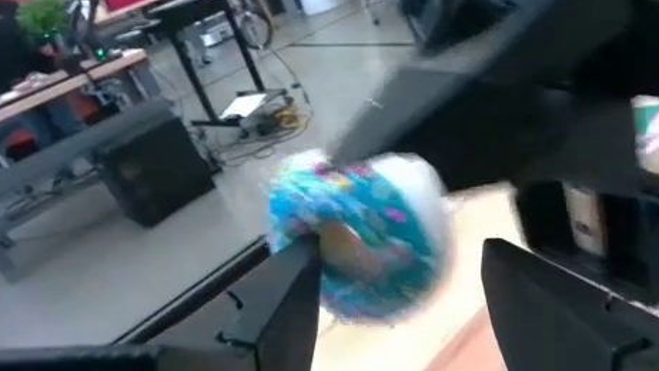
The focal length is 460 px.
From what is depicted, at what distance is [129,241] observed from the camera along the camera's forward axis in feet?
8.211

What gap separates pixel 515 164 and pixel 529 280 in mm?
40

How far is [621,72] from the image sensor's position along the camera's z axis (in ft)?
0.387

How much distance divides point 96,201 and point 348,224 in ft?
11.087

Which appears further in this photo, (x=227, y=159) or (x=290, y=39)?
(x=290, y=39)

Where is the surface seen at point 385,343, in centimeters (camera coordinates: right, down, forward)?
(4.5, 12.3, 36.0)

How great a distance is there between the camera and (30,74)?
7.629 feet

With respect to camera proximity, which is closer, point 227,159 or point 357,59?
point 227,159

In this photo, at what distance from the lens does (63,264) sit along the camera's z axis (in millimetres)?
2536

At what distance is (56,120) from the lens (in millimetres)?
2517

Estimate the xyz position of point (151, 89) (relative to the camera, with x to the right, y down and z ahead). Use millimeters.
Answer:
(-968, -529, 2600)

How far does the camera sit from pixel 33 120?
8.070ft

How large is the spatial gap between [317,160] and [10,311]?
2717mm

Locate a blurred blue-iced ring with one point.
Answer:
[358,223]

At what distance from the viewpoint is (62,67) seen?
216.5 cm

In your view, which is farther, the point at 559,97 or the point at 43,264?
the point at 43,264

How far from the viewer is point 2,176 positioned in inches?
94.91

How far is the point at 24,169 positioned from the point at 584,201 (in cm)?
280.5
